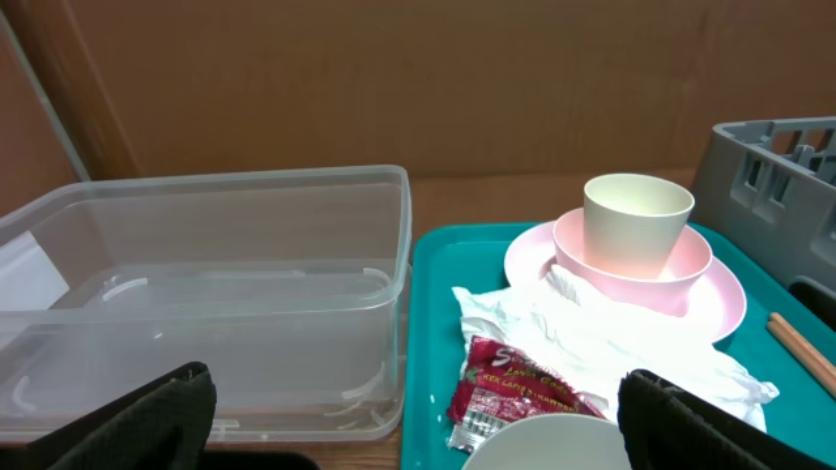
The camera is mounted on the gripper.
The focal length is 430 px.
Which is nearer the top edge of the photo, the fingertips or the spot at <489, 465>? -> the fingertips
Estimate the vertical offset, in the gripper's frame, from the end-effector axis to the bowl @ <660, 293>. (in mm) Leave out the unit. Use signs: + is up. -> -98
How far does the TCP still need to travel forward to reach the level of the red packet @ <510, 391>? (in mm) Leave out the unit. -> 115
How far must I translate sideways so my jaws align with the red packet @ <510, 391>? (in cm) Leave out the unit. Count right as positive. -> +5.4
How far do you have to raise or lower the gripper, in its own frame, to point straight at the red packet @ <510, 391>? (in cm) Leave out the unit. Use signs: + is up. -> -12.1
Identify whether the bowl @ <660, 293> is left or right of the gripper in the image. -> right
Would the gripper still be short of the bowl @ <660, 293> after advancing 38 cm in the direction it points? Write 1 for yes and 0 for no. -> 0
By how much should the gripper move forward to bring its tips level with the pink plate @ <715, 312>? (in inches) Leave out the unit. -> 7.6
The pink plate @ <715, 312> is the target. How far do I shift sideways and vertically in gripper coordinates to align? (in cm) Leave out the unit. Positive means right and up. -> [+22.6, -12.1]
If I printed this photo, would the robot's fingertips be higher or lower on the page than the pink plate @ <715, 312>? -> lower
